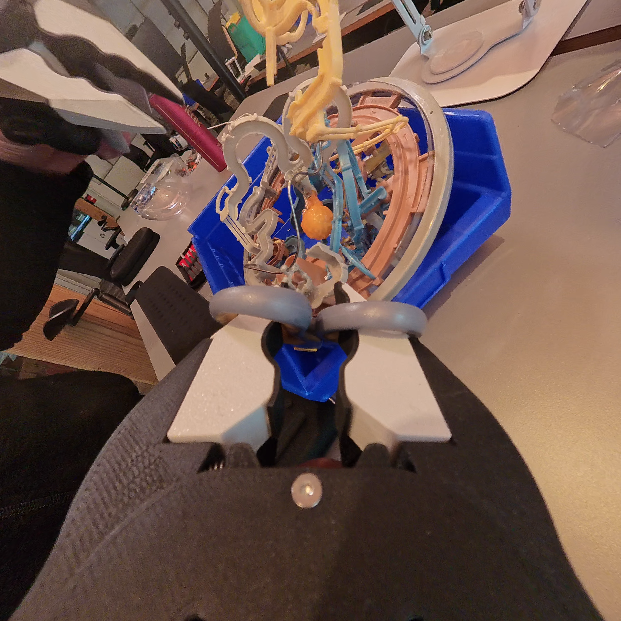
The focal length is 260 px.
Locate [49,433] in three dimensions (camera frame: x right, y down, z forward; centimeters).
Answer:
(-23.4, 11.0, 23.4)

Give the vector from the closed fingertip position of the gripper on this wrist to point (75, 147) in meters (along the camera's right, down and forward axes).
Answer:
(-0.178, -0.108, 0.044)

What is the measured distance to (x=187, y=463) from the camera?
57 mm

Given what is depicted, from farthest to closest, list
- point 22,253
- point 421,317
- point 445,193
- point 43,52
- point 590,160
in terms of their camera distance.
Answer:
point 22,253
point 590,160
point 43,52
point 445,193
point 421,317

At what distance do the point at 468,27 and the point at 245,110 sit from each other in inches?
28.16

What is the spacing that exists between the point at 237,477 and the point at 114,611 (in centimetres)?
2.2

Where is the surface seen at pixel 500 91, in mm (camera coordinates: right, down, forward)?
(203, -234, 278)

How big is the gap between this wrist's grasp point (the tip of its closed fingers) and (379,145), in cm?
12.1

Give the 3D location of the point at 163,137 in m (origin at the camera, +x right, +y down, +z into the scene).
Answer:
(-2.167, -2.547, 3.831)

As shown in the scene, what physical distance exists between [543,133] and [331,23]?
0.785 ft

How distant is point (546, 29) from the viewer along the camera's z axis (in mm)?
278

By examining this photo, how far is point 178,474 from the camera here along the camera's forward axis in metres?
0.055

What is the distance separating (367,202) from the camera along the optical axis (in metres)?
0.172

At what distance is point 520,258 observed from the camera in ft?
0.664

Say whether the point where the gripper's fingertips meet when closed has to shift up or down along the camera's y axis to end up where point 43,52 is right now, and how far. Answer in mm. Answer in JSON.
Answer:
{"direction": "up", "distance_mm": 160}

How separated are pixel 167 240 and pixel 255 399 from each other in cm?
79.5

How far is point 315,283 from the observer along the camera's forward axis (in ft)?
0.551

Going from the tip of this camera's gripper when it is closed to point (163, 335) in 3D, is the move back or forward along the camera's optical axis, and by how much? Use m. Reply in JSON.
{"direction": "forward", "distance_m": 0.289}

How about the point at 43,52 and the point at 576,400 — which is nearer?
the point at 576,400

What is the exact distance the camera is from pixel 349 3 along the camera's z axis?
5.672 feet

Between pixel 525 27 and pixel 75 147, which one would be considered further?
pixel 525 27

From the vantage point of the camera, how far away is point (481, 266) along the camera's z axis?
0.217m

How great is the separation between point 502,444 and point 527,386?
0.143 meters

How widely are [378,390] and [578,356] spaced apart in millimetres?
169

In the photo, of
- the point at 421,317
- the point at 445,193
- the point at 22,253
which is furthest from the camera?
the point at 22,253

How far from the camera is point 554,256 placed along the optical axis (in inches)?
7.47

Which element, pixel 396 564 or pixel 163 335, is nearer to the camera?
pixel 396 564
